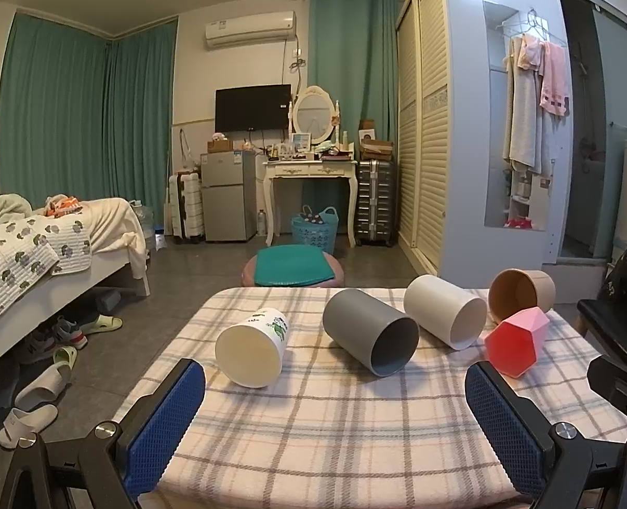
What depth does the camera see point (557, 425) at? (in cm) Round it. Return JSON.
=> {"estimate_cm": 6}
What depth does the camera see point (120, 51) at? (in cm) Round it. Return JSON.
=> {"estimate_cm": 268}
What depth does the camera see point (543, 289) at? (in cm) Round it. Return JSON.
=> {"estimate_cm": 36}
